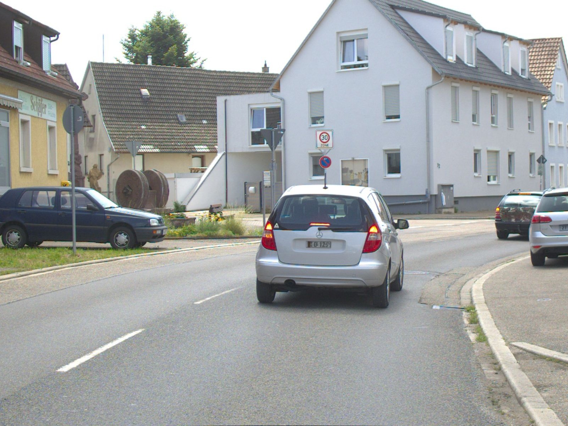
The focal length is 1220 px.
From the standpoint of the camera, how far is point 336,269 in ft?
50.2

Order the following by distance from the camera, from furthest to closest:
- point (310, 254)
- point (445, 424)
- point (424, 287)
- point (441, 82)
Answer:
point (441, 82), point (424, 287), point (310, 254), point (445, 424)

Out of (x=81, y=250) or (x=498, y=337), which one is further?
(x=81, y=250)

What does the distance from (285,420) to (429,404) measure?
1.24 meters

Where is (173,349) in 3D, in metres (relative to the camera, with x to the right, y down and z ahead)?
(-1.05, 1.29, 11.58)

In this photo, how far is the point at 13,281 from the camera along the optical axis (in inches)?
737

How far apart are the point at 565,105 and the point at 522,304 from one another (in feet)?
193

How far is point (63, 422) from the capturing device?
7.86 meters

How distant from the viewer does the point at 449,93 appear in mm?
56619

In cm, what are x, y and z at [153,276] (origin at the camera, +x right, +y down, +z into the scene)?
(-214, 104, 2004)

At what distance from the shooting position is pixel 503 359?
11335 millimetres

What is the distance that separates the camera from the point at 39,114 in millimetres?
39777

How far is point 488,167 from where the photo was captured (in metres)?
61.0

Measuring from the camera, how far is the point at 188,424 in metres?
7.99

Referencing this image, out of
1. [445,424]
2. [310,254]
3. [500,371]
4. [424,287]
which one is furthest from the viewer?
[424,287]

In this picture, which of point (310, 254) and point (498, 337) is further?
point (310, 254)

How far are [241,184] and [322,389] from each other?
61750mm

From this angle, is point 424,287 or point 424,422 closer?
point 424,422

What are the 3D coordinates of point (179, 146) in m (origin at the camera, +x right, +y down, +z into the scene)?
(-6.67, -4.24, 77.41)

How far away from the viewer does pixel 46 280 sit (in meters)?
19.0

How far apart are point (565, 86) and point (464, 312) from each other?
5921cm

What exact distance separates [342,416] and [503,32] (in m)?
58.8

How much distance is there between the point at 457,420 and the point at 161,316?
6.59 metres
